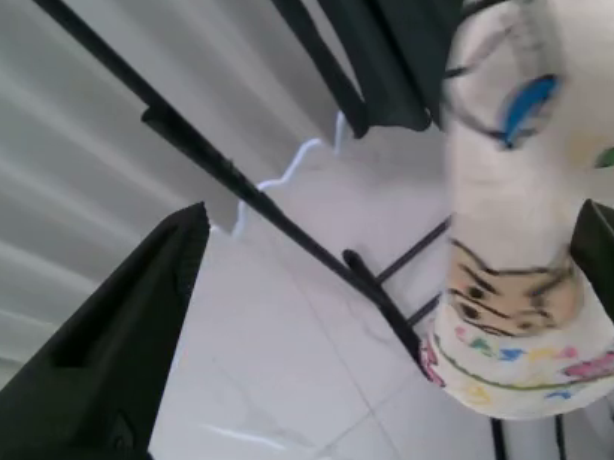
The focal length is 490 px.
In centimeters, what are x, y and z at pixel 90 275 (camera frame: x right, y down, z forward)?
(-62.1, 13.2, 145.7)

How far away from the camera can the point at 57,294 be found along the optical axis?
4.752ft

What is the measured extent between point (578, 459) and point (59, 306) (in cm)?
138.0

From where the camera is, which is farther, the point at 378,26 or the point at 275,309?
the point at 275,309

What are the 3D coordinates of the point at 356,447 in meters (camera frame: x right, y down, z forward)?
(0.107, 0.465, 1.022)

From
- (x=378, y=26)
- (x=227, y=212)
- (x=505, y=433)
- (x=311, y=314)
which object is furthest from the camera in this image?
(x=227, y=212)

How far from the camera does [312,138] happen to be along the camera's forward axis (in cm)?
153.1

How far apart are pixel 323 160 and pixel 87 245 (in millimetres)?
727

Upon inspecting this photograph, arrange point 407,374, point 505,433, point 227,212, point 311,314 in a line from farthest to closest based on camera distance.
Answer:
1. point 227,212
2. point 311,314
3. point 407,374
4. point 505,433

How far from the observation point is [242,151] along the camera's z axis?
1.481 metres

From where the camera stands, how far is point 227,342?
1350 mm

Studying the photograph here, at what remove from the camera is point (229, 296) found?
1.432 m

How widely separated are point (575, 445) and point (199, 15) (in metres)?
1.173

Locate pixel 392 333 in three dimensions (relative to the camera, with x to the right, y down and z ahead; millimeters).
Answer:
(200, 241, 1106)

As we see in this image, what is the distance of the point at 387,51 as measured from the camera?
29.37 inches

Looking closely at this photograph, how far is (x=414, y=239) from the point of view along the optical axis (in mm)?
1195

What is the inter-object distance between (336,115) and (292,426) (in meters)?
0.897

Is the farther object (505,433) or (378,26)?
(505,433)

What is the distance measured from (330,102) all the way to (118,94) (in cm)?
57.8

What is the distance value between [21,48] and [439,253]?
1033mm

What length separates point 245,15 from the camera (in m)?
1.183

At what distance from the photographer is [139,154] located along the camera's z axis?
1333mm

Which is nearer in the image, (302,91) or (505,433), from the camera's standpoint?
(505,433)
